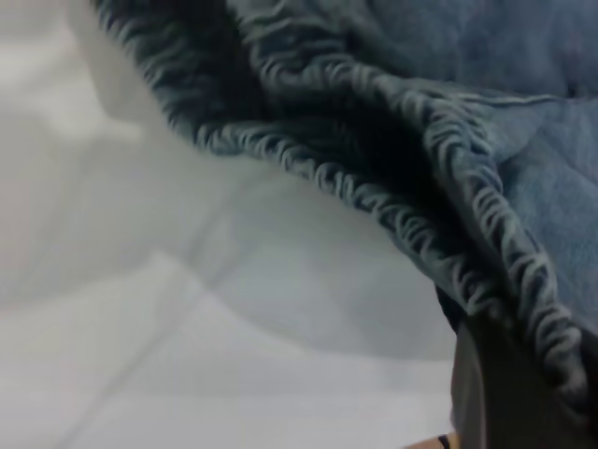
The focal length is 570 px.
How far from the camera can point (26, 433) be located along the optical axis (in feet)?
0.804

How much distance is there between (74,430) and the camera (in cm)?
25.5

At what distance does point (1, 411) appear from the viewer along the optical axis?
9.58 inches

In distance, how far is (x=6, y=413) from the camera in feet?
0.800

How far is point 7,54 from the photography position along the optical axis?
211mm
